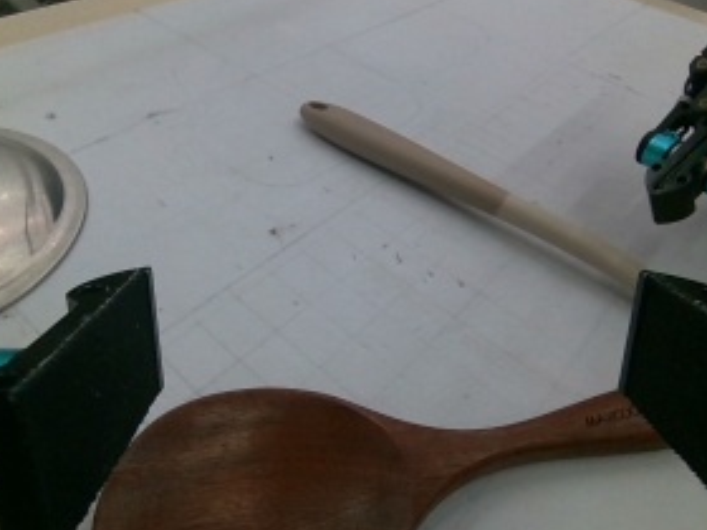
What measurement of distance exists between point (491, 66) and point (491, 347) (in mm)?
257

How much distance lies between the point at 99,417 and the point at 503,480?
0.15 metres

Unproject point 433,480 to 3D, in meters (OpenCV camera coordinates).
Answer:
(0.025, 0.067, 0.171)

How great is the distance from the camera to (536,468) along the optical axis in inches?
7.56

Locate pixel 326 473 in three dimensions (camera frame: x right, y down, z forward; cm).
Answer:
(-0.8, 6.5, 17.0)

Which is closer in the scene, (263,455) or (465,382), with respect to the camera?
(263,455)

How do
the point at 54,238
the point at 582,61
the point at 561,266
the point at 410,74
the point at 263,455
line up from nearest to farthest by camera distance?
the point at 263,455
the point at 54,238
the point at 561,266
the point at 410,74
the point at 582,61

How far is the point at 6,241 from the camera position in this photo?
0.746ft

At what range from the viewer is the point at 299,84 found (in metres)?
0.36

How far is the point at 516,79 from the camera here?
0.40 metres

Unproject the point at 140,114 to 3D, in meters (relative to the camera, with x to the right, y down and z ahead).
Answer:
(-0.123, -0.086, 0.311)

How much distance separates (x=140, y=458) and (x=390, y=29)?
0.38m

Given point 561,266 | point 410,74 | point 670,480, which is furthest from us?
point 410,74

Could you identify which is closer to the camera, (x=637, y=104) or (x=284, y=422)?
(x=284, y=422)

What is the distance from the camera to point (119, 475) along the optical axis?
158 millimetres

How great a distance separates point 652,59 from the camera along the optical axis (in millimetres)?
451

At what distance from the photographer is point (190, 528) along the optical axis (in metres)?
0.15

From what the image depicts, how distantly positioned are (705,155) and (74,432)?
248 mm

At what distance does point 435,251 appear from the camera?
262 millimetres

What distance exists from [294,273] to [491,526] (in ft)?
0.41

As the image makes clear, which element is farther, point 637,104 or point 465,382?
point 637,104

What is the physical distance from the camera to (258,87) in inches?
13.64

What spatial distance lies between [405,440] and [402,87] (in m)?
0.26
